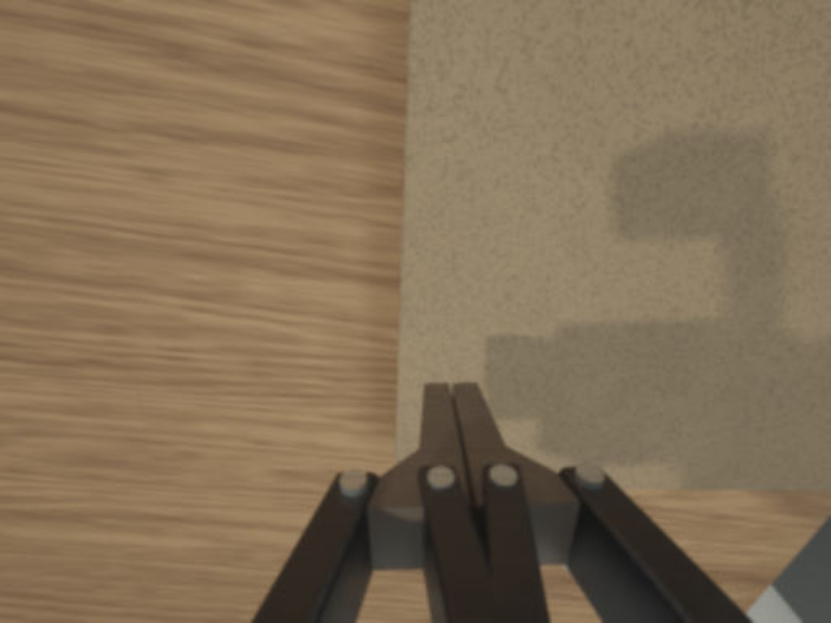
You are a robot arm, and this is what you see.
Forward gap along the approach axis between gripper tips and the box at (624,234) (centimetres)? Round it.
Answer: About 4 cm.
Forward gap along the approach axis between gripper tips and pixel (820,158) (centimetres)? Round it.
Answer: About 4 cm.
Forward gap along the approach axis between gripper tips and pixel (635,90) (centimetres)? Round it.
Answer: About 4 cm.
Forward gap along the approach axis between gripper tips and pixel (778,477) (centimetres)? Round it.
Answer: About 5 cm.
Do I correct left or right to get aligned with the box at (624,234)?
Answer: Right.
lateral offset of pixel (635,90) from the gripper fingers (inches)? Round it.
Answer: 2 in to the right.
